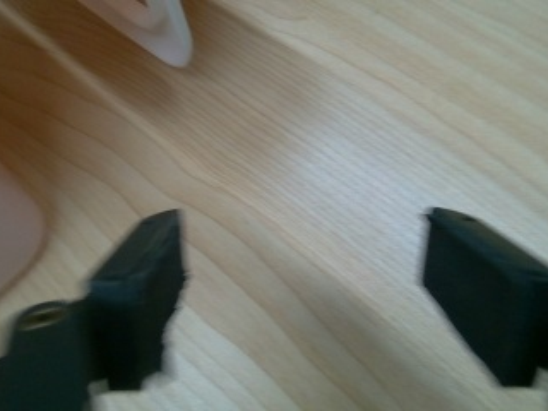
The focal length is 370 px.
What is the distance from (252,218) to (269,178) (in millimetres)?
19

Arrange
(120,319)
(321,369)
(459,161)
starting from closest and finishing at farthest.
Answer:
(120,319) → (321,369) → (459,161)

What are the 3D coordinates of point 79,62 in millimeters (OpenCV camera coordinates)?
(-102, -75, 193)

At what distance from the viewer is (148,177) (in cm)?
16.6

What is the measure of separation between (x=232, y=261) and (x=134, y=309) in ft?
0.28

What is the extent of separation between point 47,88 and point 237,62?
99 mm

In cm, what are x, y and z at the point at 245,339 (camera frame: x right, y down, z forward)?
(-1.0, 5.0, 13.8)

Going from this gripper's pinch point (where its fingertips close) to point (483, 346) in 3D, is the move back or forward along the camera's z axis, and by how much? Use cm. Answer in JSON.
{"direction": "back", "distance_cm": 3.8}

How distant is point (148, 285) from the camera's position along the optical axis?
67 mm

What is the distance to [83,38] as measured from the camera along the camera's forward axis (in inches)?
7.82

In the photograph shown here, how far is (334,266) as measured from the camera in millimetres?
145

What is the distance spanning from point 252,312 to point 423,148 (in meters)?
0.10

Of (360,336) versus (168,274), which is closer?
(168,274)

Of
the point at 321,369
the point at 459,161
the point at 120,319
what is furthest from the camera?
the point at 459,161

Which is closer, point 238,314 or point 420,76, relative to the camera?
point 238,314

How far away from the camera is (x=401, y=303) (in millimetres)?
138

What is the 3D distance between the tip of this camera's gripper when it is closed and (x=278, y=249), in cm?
3.9

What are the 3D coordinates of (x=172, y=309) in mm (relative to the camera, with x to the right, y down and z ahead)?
(-22, 23, 81)

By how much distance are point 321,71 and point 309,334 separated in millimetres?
119

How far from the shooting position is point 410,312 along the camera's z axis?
5.38 inches

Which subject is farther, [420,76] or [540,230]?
[420,76]

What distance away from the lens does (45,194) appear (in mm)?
168

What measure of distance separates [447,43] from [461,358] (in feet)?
0.46

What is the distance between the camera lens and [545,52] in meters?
0.17

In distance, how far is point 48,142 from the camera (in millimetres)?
177

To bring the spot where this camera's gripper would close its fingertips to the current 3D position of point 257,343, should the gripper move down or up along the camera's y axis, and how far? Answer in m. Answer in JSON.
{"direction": "down", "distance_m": 0.045}

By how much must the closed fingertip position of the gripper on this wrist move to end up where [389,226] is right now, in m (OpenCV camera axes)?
(0.038, 0.002, 0.036)
